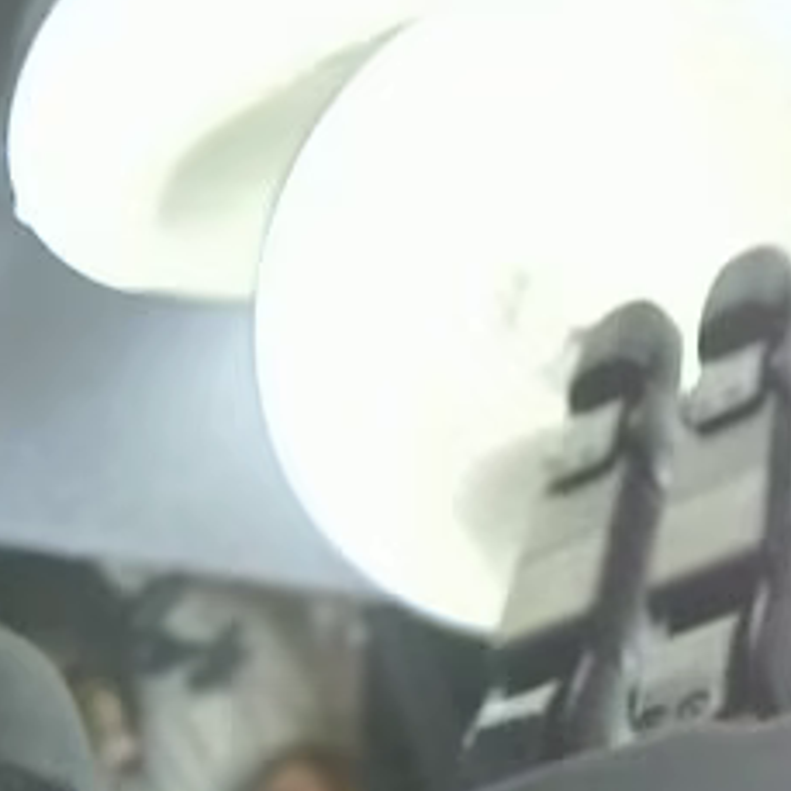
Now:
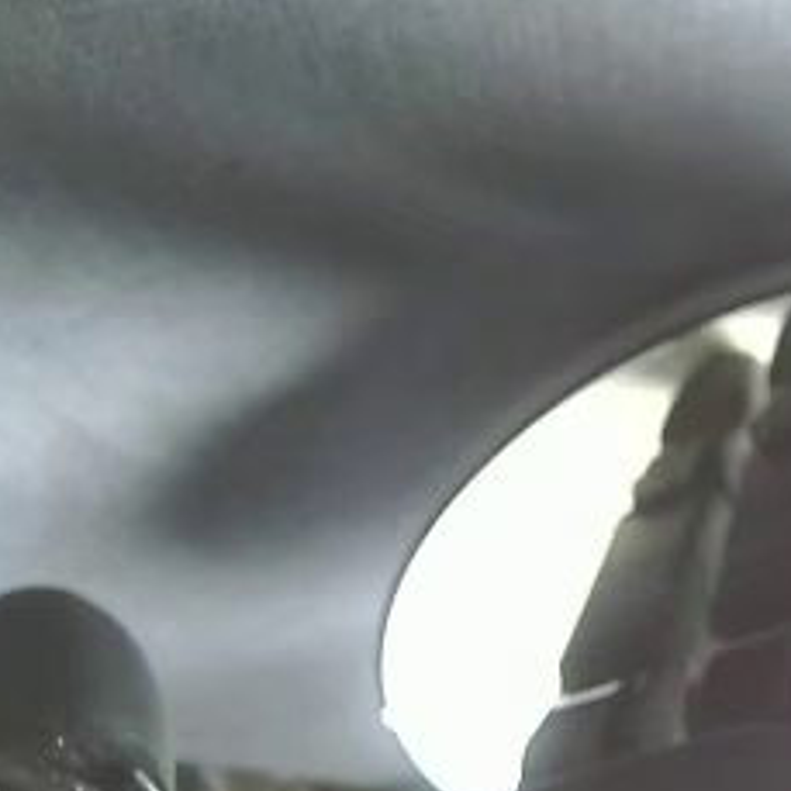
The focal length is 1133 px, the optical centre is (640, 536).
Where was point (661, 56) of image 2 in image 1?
out of view
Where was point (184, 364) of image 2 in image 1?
out of view
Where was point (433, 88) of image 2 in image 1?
out of view
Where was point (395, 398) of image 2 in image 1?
out of view
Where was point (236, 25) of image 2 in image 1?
out of view
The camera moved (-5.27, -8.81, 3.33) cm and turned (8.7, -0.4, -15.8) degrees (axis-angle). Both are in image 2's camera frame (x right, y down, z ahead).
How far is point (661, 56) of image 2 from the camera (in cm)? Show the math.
In image 1: out of view, so can't triangulate
Depth by eye: about 13.3 cm
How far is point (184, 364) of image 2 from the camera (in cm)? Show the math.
In image 1: out of view, so can't triangulate
Depth by eye: about 17.5 cm
